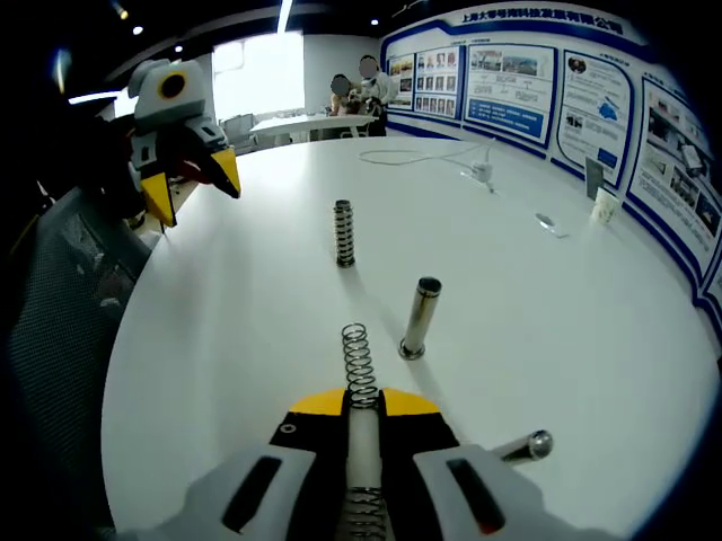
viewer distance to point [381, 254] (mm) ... 219
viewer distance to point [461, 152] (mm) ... 641
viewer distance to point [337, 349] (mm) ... 144
